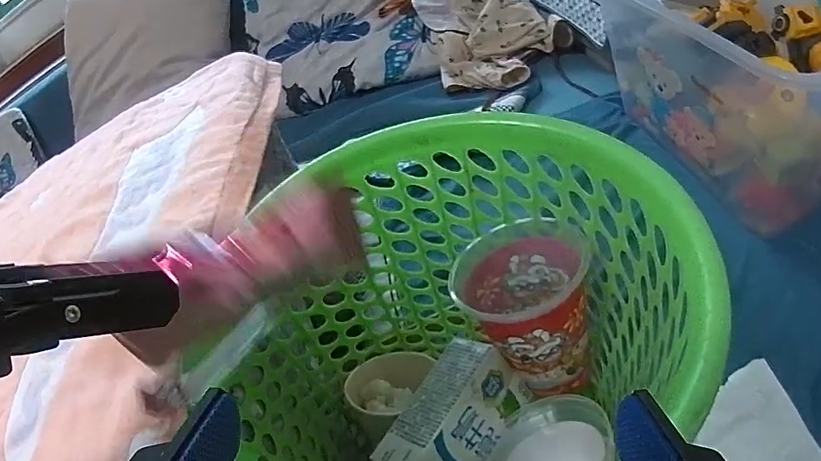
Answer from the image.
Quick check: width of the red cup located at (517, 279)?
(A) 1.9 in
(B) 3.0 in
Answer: (B)
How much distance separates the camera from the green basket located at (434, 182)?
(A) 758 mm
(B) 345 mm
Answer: (B)
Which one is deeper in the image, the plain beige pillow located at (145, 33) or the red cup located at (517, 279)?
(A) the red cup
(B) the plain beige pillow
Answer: (B)
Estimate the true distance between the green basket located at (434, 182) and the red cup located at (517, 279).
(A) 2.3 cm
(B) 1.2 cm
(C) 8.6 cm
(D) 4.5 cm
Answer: (C)
